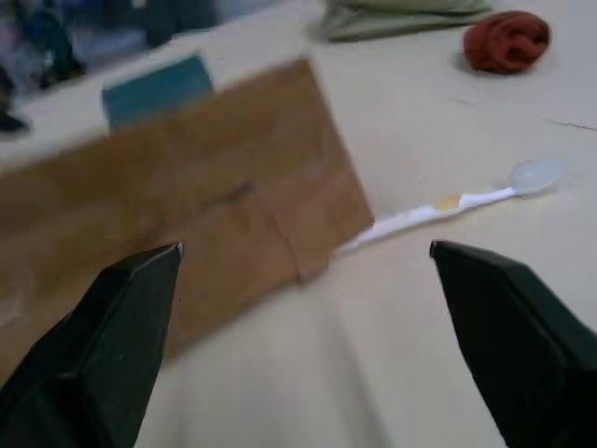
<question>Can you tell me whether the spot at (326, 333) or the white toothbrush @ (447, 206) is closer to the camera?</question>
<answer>The spot at (326, 333)</answer>
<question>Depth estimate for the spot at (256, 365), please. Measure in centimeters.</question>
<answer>19.3 centimeters</answer>
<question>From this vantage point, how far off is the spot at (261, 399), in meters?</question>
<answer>0.180 meters</answer>
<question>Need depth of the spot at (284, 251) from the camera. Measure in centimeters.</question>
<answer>21.2 centimeters</answer>
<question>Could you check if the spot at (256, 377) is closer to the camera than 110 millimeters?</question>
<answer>Nope</answer>
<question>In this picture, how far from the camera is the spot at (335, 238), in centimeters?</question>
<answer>22.2 centimeters</answer>
